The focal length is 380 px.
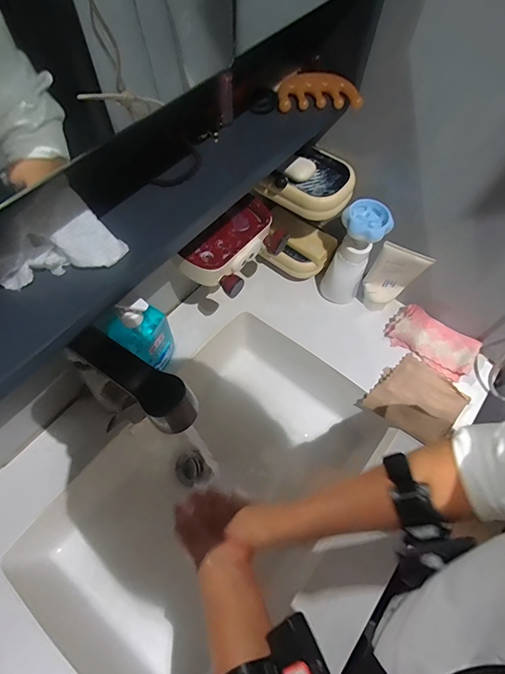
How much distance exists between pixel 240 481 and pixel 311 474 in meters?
0.119

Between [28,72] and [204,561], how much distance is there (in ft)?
2.134

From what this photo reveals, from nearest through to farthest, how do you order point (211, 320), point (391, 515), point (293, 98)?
point (391, 515)
point (293, 98)
point (211, 320)

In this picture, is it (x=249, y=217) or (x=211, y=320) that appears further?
(x=211, y=320)

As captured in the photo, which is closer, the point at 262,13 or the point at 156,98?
the point at 262,13

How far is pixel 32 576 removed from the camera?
50.5 cm

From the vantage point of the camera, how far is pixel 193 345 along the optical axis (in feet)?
2.185

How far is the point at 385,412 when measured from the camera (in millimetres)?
605

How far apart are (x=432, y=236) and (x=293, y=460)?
42.5 cm

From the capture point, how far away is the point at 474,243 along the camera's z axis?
1.812 ft

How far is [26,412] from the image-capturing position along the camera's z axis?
547 mm

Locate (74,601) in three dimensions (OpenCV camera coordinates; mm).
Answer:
(-249, 369, 529)

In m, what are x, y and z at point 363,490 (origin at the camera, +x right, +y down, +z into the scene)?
(0.111, 0.154, 0.380)

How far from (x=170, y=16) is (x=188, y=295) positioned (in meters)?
0.437

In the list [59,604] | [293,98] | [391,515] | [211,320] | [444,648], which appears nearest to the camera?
[444,648]

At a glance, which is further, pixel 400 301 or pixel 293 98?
pixel 400 301

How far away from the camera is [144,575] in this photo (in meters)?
0.585

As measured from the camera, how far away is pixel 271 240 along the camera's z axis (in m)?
0.541

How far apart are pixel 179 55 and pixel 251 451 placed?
68.1 centimetres

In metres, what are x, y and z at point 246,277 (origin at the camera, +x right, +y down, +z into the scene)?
(-0.011, -0.112, 0.711)

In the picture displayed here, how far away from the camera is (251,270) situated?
72.4cm

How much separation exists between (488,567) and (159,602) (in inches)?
18.67
